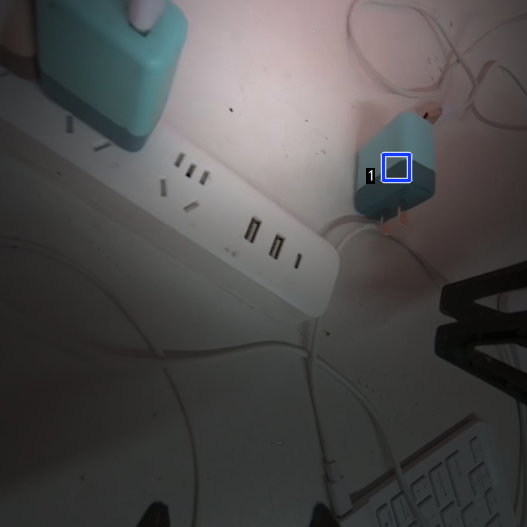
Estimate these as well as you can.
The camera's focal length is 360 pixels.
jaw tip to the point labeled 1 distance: 19.3 centimeters
